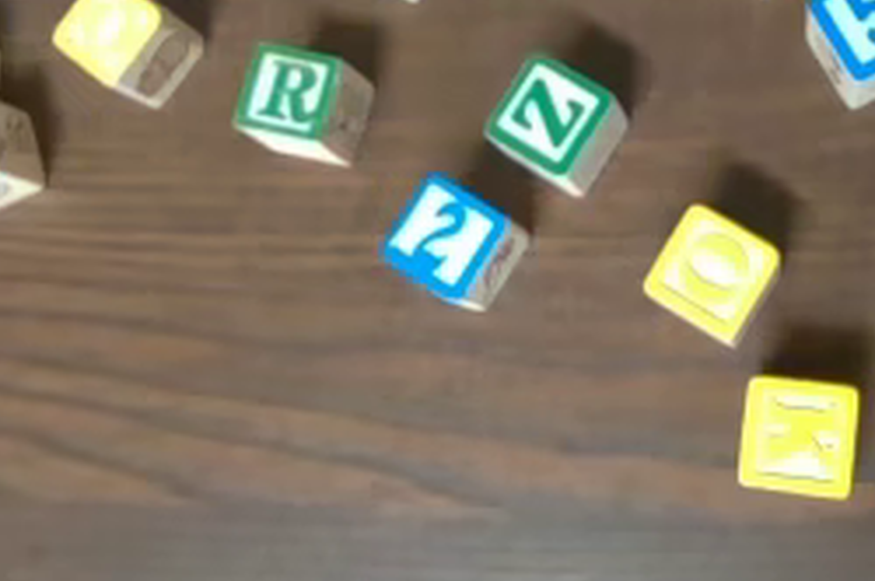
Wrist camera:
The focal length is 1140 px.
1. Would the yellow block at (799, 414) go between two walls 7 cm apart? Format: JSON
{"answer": true}
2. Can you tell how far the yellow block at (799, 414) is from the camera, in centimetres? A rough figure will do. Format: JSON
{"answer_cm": 31}
